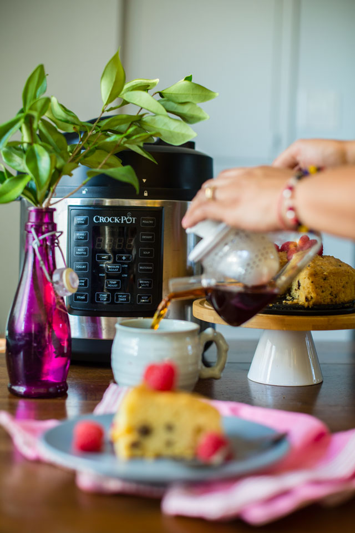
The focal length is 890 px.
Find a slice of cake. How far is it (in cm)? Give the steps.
Pixel: (163, 423)
Edges: (112, 425), (221, 422)
Apparent span = sqrt((221 - 112)^2 + (425 - 422)^2) = 109 px
Real span: about 9.6 cm
Depth = focal length * real span / apparent span = 890 * 9.6 / 109 = 78.4 cm
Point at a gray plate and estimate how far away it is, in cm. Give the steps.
Pixel: (161, 466)
Edges: (48, 451), (283, 456)
Apparent span = sqrt((283 - 48)^2 + (456 - 451)^2) = 235 px
Real span: about 20.3 cm
Depth = focal length * real span / apparent span = 890 * 20.3 / 235 = 76.9 cm
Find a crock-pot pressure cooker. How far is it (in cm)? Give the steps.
Pixel: (127, 242)
Edges: (79, 358), (166, 144)
Apparent span = sqrt((166 - 79)^2 + (358 - 144)^2) = 231 px
Real span: about 33.6 cm
Depth = focal length * real span / apparent span = 890 * 33.6 / 231 = 129.5 cm
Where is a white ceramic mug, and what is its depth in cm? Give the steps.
Pixel: (164, 348)
Edges: (112, 348), (226, 352)
Apparent span = sqrt((226 - 112)^2 + (352 - 348)^2) = 114 px
Real span: about 12.7 cm
Depth = focal length * real span / apparent span = 890 * 12.7 / 114 = 99.1 cm
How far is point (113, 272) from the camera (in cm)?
128.3
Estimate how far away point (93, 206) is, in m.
1.291
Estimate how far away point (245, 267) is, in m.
0.992
